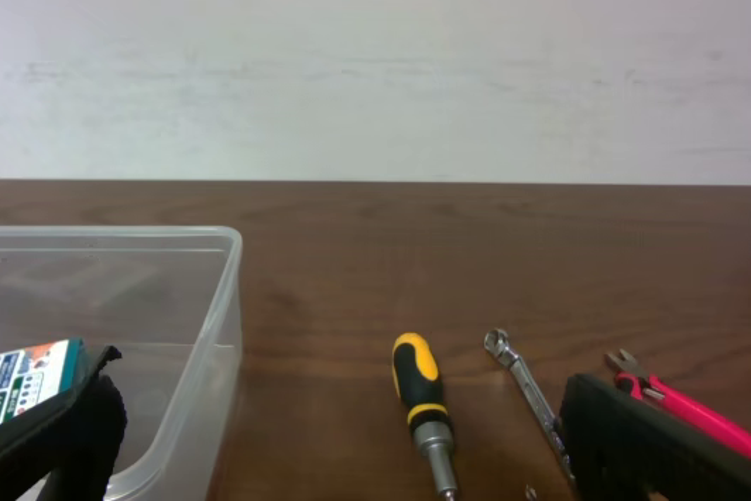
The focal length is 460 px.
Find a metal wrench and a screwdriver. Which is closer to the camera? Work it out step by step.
Metal wrench: at (497, 345), depth ≈ 33.9 cm
Screwdriver: at (415, 369), depth ≈ 28.8 cm
Compare the depths: 28.8 < 33.9
Answer: screwdriver
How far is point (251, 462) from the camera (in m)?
0.266
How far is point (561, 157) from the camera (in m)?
0.585
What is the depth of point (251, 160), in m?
0.612
